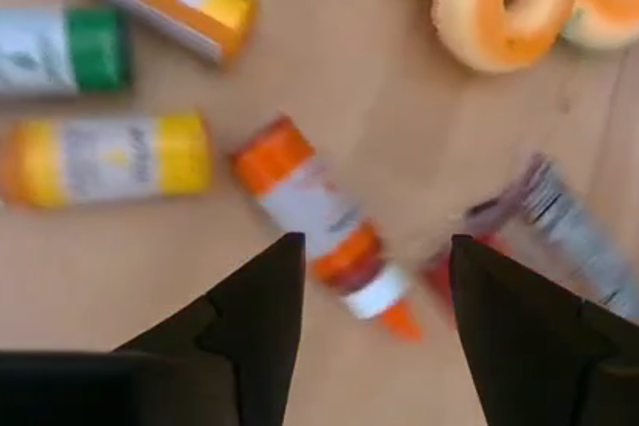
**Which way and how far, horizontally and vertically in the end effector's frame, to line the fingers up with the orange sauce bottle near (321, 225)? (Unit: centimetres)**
1.4 cm left, 4.2 cm down

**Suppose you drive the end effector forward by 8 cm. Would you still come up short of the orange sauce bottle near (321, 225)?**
yes

